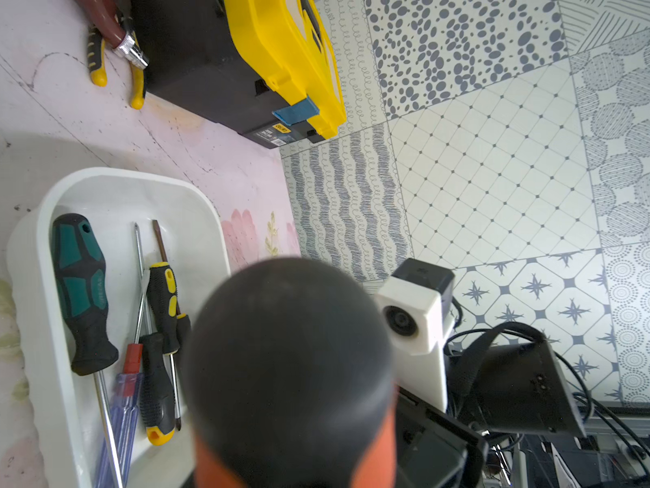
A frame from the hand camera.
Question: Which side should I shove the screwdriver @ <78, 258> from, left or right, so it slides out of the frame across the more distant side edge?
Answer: Left.

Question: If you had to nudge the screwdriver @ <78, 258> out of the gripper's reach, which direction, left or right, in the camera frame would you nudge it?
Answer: Left.

